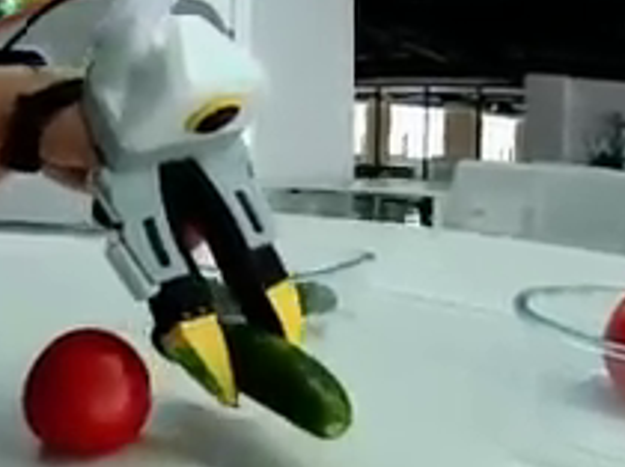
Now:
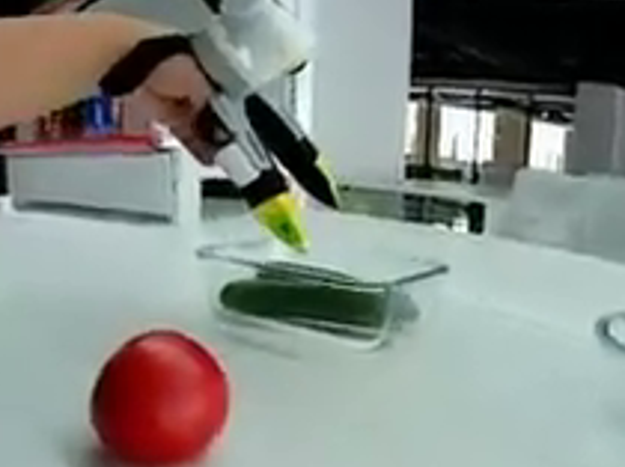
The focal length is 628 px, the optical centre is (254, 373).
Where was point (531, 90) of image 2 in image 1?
[478, 84]
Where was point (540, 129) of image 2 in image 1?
[490, 122]
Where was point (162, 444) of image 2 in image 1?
[94, 437]
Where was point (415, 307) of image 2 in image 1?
[333, 296]
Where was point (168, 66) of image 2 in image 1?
moved
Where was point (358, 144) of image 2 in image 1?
[306, 147]
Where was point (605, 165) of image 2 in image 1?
[555, 153]
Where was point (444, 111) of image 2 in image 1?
[394, 110]
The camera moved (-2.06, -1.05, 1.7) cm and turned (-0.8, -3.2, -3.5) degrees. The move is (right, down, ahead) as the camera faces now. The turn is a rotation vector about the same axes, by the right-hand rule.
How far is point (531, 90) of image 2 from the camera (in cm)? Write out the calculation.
In image 1: (478, 84)
Lens distortion: too large to triangulate
Depth by eye ≈ 482.2 cm
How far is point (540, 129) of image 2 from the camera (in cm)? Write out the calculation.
In image 1: (490, 122)
Lens distortion: too large to triangulate
Depth by eye ≈ 490.1 cm
